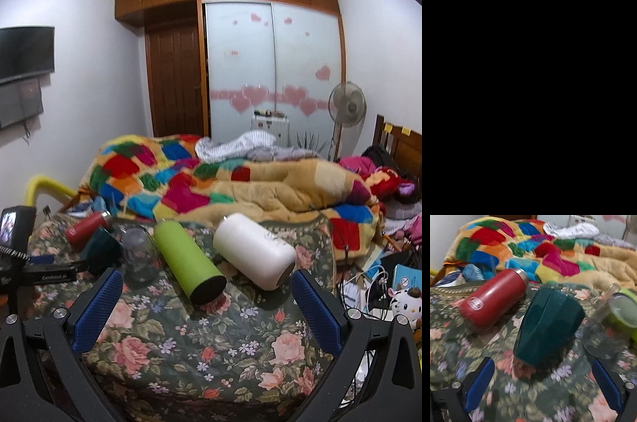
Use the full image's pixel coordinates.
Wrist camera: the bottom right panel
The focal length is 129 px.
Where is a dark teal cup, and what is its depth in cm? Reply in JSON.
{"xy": [549, 327], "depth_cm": 13.1}
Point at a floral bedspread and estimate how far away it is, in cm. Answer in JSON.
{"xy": [534, 414], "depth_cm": 13.2}
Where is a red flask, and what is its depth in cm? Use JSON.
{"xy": [497, 298], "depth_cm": 17.1}
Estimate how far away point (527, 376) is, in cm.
16.0
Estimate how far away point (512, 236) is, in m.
0.56
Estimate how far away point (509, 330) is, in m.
0.20
